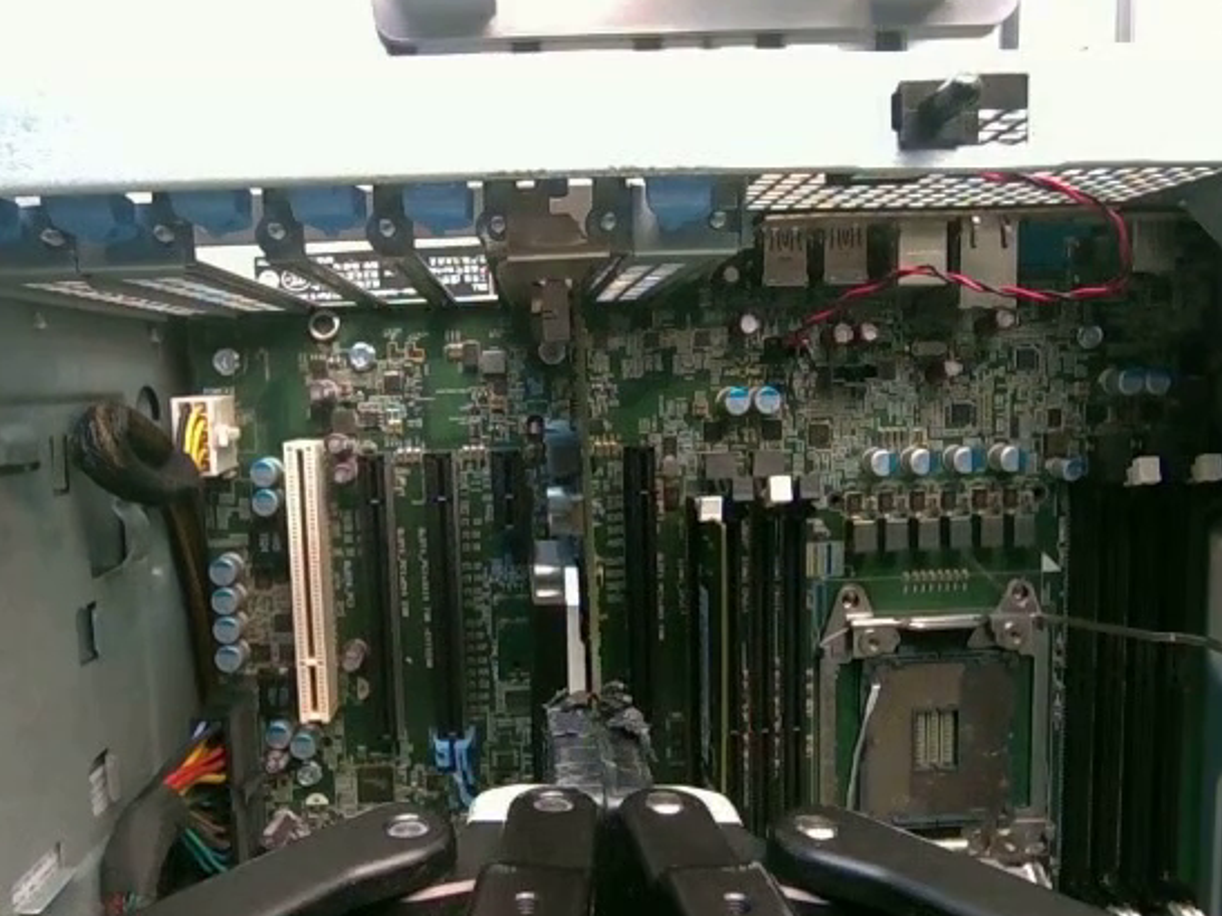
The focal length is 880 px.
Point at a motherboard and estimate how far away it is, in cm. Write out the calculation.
Pixel: (767, 526)
Opposite edges: (208, 508), (1070, 551)
Apparent size = sqrt((1070 - 208)^2 + (551 - 508)^2) = 863 px
True size: about 27.6 cm
Distance from the camera = focal length * true size / apparent size = 880 * 27.6 / 863 = 28.1 cm
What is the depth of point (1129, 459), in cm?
27.3
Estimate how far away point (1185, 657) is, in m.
0.287
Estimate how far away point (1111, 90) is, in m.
0.124
